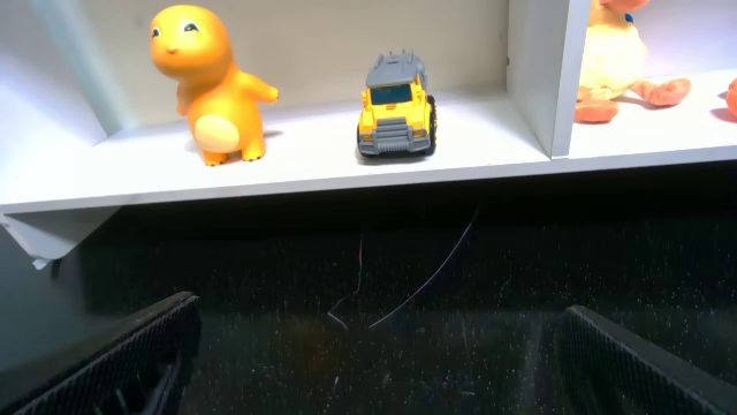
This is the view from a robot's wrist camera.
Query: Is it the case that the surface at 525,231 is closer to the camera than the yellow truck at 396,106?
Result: no
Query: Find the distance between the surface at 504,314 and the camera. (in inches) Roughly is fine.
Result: 11 inches
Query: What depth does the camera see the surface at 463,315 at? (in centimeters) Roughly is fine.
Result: 28 centimeters
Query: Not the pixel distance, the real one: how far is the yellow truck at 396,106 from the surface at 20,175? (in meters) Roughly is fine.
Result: 0.43 meters
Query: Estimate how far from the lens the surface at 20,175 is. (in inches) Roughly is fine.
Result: 16 inches
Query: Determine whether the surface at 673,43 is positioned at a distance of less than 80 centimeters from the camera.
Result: yes
